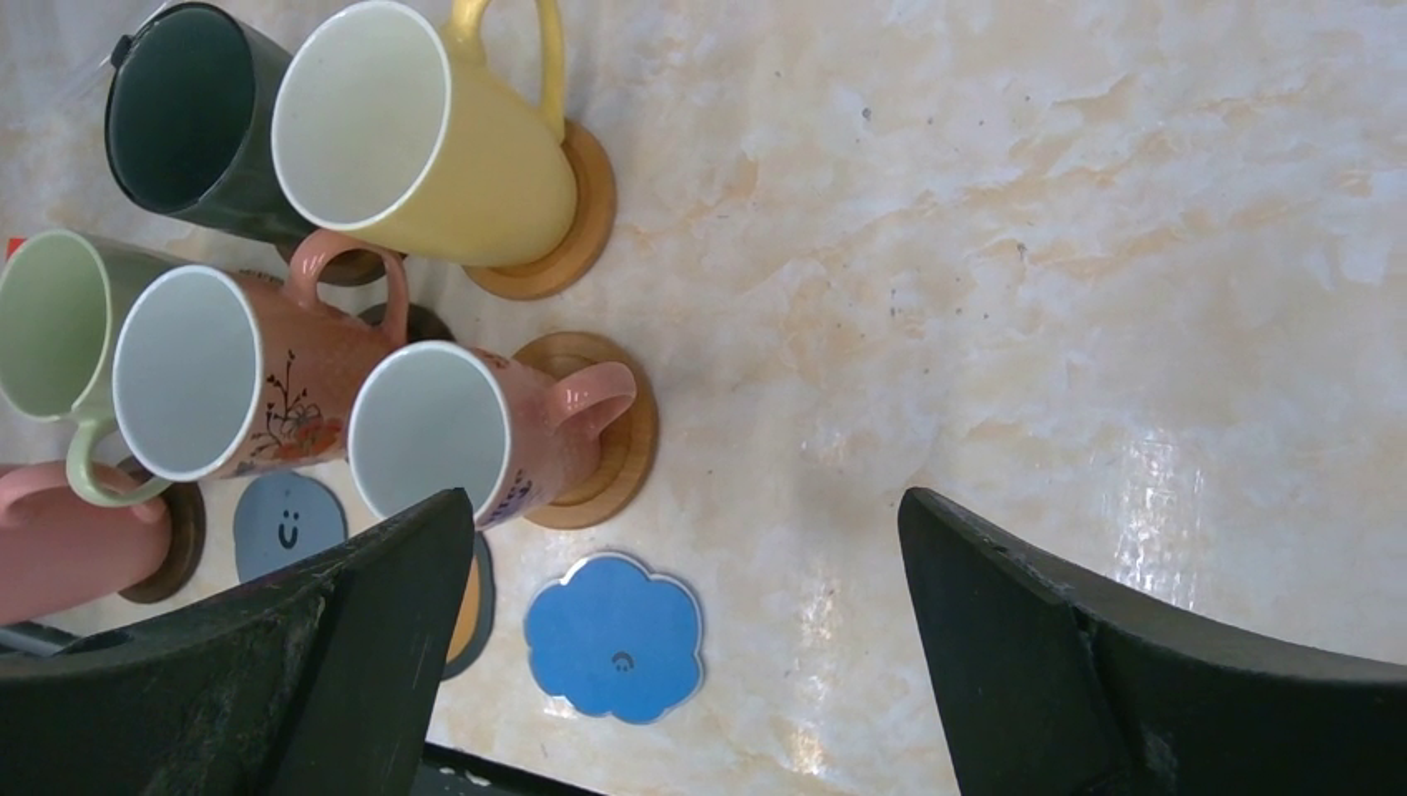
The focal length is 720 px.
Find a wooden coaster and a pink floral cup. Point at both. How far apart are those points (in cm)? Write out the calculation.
Wooden coaster: pixel (559, 352), depth ≈ 33.0 cm
Pink floral cup: pixel (467, 422), depth ≈ 27.1 cm
Gap across the image ≈ 3.8 cm
Depth gap = 33.0 - 27.1 = 5.9 cm
Straight-line distance = √(gap across the image² + depth gap²) = √(3.8² + 5.9²) = 7.0 cm
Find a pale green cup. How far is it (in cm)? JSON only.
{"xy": [75, 277], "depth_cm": 34.6}
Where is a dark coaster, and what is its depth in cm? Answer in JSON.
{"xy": [432, 324], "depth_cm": 36.1}
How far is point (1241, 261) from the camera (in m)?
0.247
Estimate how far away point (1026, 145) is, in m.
0.273
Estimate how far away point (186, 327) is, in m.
0.290
